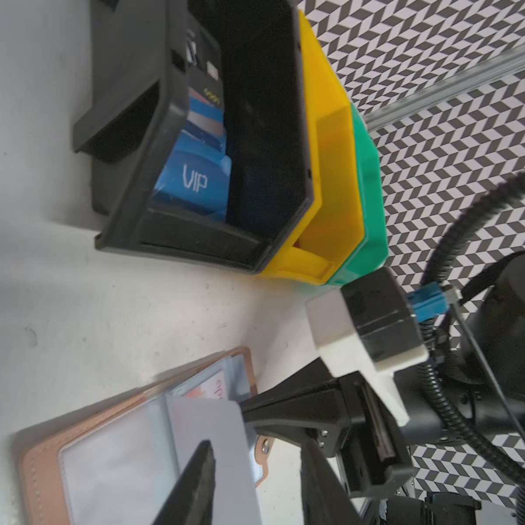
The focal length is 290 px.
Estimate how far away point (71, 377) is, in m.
0.139
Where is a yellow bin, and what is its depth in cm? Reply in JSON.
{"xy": [327, 236], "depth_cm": 31.9}
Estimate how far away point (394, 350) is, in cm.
13.4
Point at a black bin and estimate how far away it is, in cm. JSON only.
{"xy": [125, 132], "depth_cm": 13.1}
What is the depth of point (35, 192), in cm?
13.6
